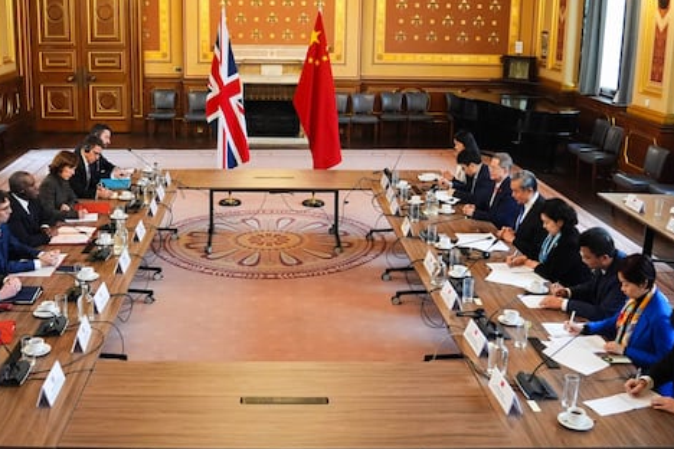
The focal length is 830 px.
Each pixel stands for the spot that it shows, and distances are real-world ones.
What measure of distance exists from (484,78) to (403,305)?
26.0ft

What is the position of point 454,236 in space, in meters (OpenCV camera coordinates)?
(0.87, 0.09, 6.31)

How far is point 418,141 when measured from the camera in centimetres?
1400

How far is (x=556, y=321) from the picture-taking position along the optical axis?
4709 mm

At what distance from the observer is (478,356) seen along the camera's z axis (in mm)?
4181

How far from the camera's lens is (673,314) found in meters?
3.68

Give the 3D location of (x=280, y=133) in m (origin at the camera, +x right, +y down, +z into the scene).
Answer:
(-0.93, -1.49, 13.49)

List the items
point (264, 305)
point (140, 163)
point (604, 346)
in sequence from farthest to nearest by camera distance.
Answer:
point (140, 163) → point (264, 305) → point (604, 346)

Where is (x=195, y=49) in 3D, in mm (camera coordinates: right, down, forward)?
(-2307, -2845, 13348)

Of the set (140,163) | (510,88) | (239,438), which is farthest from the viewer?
(510,88)

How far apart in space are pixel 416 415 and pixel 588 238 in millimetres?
1684

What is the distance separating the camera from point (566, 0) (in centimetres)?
1252

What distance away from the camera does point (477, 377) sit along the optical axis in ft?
13.2

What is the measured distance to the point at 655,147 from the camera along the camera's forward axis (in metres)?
9.56

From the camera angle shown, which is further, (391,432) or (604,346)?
(604,346)

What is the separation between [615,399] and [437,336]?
8.41 ft

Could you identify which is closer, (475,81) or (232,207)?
(232,207)

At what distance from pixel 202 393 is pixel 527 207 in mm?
3385

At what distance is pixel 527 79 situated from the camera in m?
13.5

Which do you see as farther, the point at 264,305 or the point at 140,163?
the point at 140,163

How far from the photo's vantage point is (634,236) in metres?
8.98

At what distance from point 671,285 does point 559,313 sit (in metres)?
3.13

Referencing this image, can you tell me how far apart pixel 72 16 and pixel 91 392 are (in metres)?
11.0
